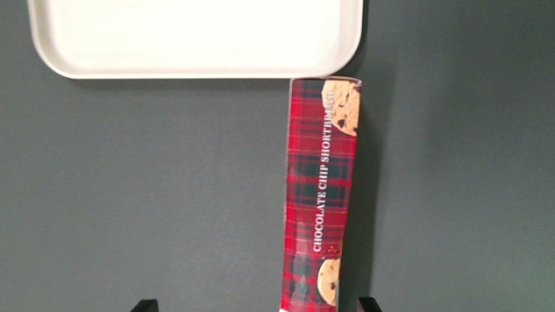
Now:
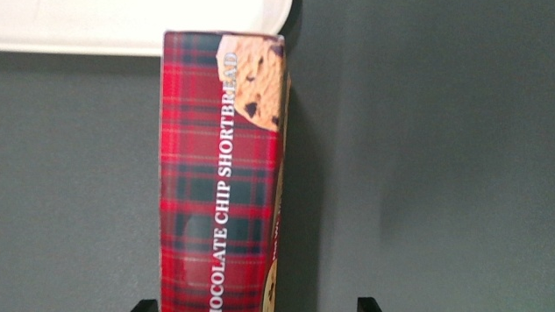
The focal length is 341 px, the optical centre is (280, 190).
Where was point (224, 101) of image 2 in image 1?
[325, 118]
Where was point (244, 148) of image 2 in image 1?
[336, 145]
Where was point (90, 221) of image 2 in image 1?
[216, 190]
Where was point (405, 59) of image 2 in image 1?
[443, 73]
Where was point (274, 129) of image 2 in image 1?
[354, 134]
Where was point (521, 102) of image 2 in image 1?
[535, 104]
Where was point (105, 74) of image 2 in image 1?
[228, 91]
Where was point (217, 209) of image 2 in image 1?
[319, 181]
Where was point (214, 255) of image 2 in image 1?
[317, 207]
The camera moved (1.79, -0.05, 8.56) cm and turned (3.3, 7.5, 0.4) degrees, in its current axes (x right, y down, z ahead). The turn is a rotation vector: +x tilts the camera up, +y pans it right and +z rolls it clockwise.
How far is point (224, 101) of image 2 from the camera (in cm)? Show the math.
Match in image 1: (325, 118)
Lens distortion: small
Without the rotation = (325, 118) rotated by (-3.3, -7.5, -0.4) degrees = (279, 139)
Shift in x = 279 − 224 = 55 px
Pixels from centre = 279 − 280 = -1 px
Depth = (focal length × move right − pixels from centre × move ahead) ÷ shift = (341 × 1.79 − (-1) × 8.56) ÷ 55 = (610.39 − (-8.56)) ÷ 55 = 618.95 ÷ 55 = 11.3 cm
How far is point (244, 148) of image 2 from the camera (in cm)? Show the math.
Match in image 1: (336, 145)
Lens distortion: small
Without the rotation = (336, 145) rotated by (-3.3, -7.5, -0.4) degrees = (290, 165)
Shift in x = 290 − 244 = 46 px
Pixels from centre = 290 − 280 = 10 px
Depth = (focal length × move right − pixels from centre × move ahead) ÷ shift = (341 × 1.79 − 10 × 8.56) ÷ 46 = (610.39 − 85.6) ÷ 46 = 524.79 ÷ 46 = 11.4 cm
